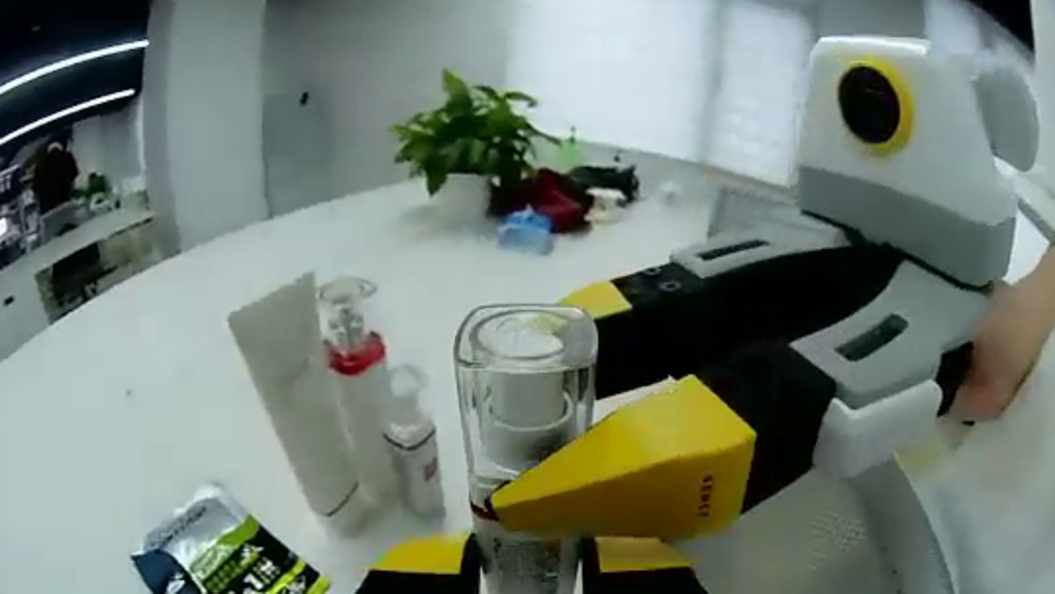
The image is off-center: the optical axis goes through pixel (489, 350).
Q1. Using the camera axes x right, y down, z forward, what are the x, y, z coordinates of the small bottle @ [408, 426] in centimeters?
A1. (-6.5, 4.3, 24.1)

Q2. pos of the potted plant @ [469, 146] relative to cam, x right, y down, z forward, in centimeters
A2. (-10.3, -45.1, 81.2)

